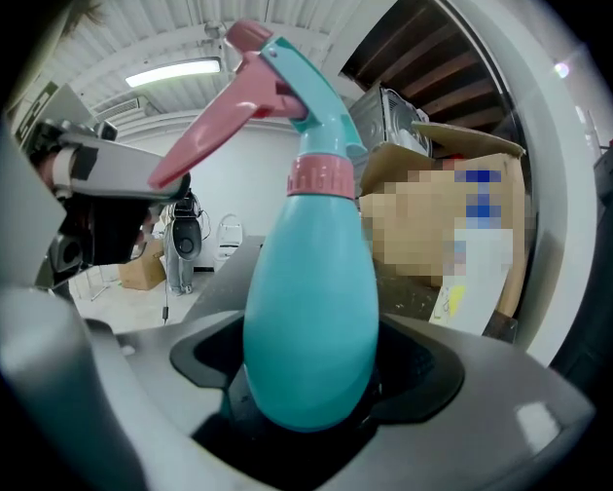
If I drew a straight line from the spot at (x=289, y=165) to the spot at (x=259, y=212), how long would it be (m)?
1.0
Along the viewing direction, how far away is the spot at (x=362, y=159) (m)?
0.9
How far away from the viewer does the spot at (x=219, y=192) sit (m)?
2.1
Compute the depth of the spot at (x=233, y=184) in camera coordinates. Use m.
2.2
